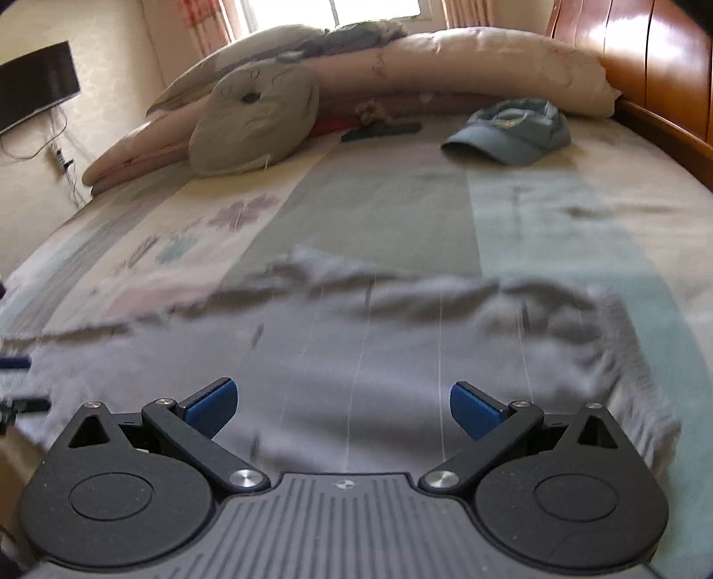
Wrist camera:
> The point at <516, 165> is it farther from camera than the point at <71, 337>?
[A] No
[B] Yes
B
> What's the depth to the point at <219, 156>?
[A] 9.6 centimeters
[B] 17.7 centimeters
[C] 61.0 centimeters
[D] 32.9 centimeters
C
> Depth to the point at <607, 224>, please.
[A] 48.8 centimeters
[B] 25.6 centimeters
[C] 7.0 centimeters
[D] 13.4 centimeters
B
